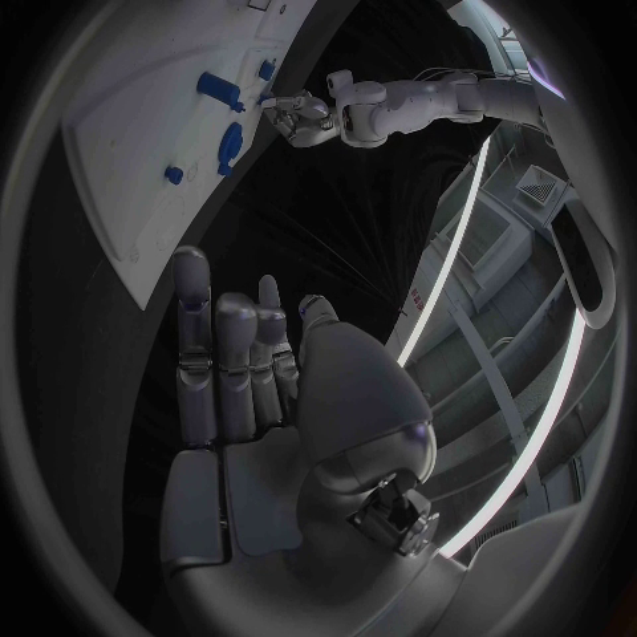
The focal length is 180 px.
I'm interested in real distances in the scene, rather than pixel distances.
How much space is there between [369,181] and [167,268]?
94.4 cm

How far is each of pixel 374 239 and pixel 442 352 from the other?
184.0cm

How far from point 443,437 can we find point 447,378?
60.1 cm

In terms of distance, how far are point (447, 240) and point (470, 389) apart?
164.9 cm

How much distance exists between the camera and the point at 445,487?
1225 millimetres

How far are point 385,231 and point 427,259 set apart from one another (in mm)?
1775

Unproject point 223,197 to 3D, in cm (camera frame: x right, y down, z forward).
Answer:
(-21.8, -23.4, 36.3)

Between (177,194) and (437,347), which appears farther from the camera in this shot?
(437,347)

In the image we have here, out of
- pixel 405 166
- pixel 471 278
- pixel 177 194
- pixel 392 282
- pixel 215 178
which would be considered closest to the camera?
pixel 177 194

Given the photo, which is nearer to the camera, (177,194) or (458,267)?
(177,194)

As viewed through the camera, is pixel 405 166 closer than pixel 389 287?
Yes

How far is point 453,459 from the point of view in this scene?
1.194 m

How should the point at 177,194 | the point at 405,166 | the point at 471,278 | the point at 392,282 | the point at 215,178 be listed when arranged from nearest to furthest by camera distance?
1. the point at 177,194
2. the point at 215,178
3. the point at 405,166
4. the point at 392,282
5. the point at 471,278

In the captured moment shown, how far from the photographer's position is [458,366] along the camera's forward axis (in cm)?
176.1

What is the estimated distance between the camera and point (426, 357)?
218.5 cm

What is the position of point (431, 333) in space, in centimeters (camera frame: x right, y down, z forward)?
(150.5, 16.3, 198.8)

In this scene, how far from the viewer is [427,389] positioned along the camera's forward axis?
203.1 centimetres

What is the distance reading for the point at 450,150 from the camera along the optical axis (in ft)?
2.876

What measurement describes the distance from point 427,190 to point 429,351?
1792 mm

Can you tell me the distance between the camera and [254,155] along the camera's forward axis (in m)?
0.440

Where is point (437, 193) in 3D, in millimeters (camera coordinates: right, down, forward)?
(953, -772, 1061)

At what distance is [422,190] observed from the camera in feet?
3.259

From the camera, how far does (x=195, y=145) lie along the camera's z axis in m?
0.137
